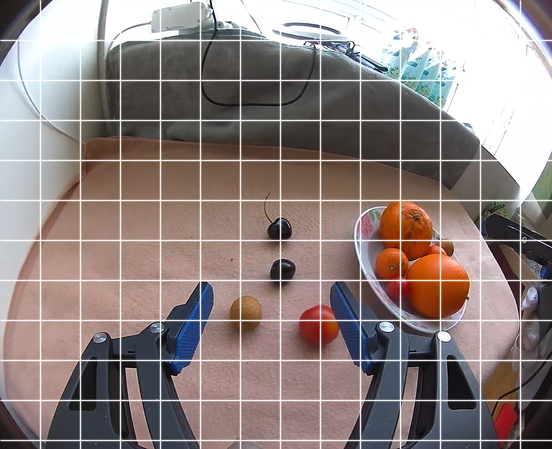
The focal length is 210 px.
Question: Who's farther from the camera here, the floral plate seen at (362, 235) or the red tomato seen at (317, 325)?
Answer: floral plate

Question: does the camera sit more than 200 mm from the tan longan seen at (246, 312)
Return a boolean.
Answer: False

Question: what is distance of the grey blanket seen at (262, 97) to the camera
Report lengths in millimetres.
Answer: 273

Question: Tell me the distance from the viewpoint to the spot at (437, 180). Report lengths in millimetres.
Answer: 424

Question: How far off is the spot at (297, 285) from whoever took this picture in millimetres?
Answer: 195

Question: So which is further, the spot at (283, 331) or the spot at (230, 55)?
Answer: spot at (230, 55)

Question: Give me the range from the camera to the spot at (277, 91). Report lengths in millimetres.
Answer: 269

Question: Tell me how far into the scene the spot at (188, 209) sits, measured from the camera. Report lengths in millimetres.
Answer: 235

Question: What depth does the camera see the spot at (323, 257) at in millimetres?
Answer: 222

